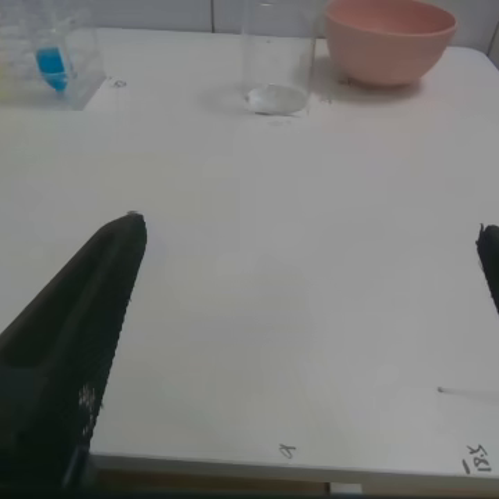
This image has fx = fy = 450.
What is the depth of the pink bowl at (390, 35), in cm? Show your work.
True size ≈ 12.6 cm
Edges: (327, 42), (448, 42)
Size in pixels = 448 - 327 = 121 px
Distance = focal length × true size / size in pixels = 450 × 12.6 / 121 = 46.9 cm
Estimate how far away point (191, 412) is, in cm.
22.7
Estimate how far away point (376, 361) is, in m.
0.253
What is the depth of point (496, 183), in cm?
39.1
